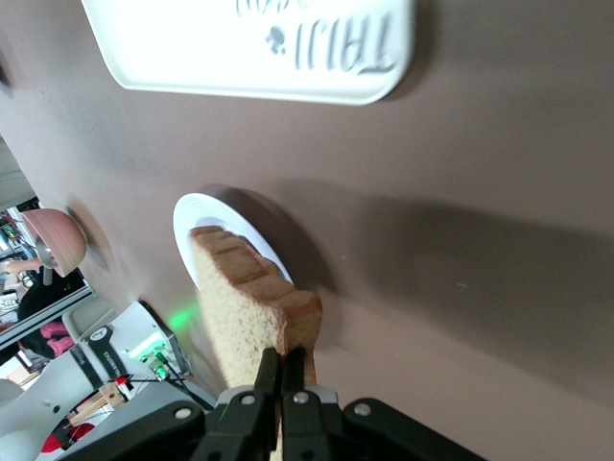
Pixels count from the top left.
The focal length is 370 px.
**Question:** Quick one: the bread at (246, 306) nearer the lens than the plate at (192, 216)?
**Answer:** yes

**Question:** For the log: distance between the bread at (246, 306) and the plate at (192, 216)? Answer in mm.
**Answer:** 270 mm

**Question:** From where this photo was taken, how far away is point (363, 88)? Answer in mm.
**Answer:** 233 mm

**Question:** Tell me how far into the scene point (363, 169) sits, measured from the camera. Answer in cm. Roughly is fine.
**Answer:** 27 cm

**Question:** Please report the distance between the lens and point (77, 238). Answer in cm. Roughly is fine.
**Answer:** 100 cm

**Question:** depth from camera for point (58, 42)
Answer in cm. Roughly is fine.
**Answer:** 52 cm

